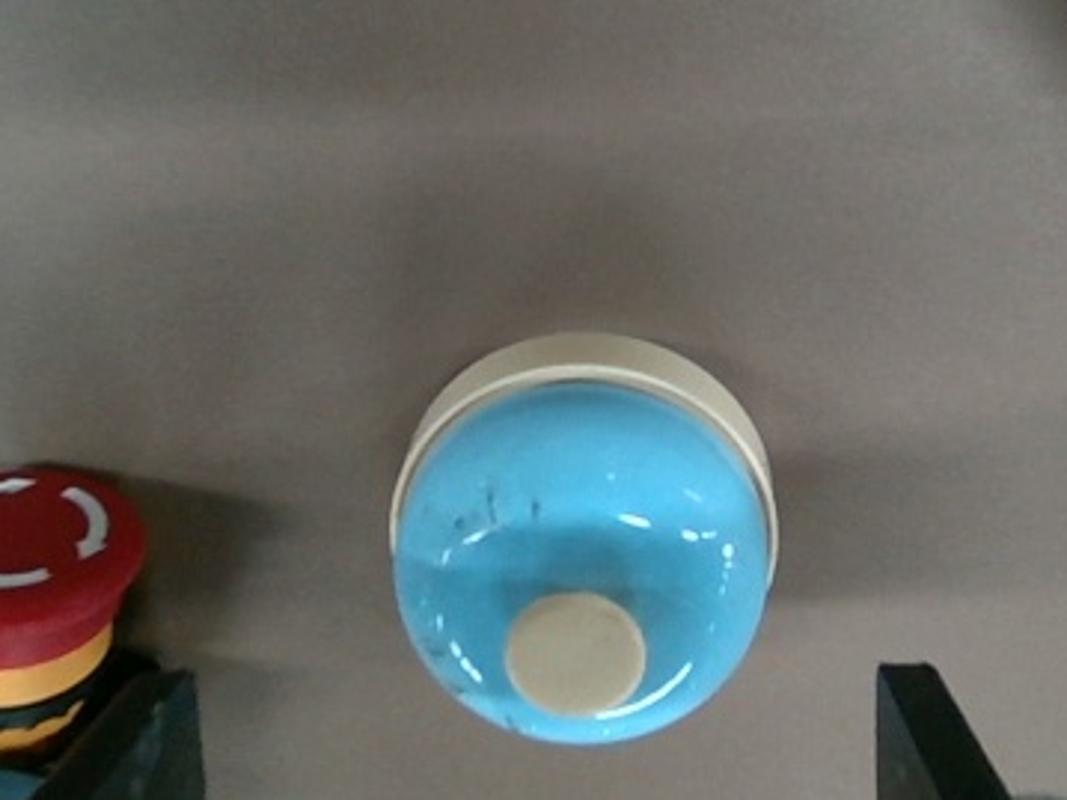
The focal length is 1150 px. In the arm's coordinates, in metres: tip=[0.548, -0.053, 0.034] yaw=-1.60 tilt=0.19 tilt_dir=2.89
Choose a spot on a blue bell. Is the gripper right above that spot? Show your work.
Blue bell: at (581, 539)
Going straight down, the gripper lands at: (537, 688)
Offset right in the picture ≈ 0.006 m
Offset up in the picture ≈ 0.020 m
Picture right, in the arm's axes = (cos(yaw), sin(yaw)) = (cos(-1.60), sin(-1.60)) = (-0.029, -1.000)
Picture up, in the arm's axes = (-sin(yaw), cos(yaw)) = (1.000, -0.029)
Move = offset right × picture right + offset up × picture up = 0.006 × (-0.029, -1.000) + 0.020 × (1.000, -0.029) = (0.020, -0.007) m
Target = tip + move = (0.548, -0.053) + (0.020, -0.007) = (0.568, -0.060) m
Distance to move = √(0.020² + (-0.007)²) = 0.021 m
Lined up (within 0.02 m)? 0.021 ≥ 0.02, so no
